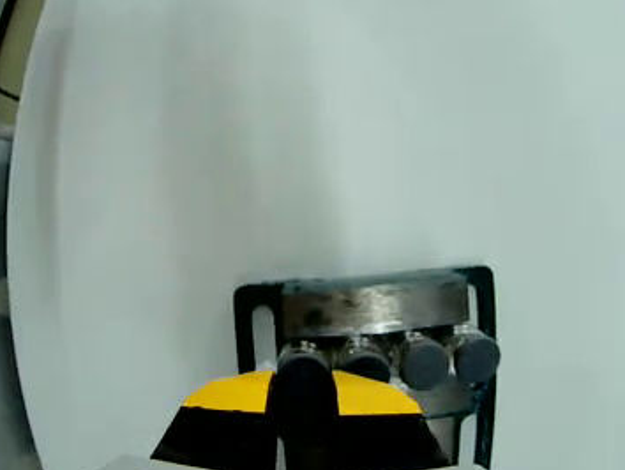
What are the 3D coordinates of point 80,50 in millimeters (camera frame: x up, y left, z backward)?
(134, 173, -214)

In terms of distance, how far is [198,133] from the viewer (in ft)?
0.668

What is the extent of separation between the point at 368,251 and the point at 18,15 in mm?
1817

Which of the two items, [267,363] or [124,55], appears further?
[124,55]

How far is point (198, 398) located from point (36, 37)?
1.037 feet

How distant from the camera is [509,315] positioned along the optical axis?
0.188m

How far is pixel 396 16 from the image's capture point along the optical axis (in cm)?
20.6

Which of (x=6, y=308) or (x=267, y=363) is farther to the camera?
(x=6, y=308)

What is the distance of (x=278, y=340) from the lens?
18.8 cm

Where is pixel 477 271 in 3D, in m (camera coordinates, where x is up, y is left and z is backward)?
(-0.021, -0.088, -0.187)

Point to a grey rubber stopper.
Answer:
(302, 370)

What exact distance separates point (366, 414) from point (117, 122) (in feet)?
0.708

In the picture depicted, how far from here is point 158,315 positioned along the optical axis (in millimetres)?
195

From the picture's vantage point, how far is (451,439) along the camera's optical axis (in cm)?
17.3

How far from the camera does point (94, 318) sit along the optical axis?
0.643 feet

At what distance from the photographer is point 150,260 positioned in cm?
19.8

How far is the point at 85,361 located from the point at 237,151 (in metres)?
0.162
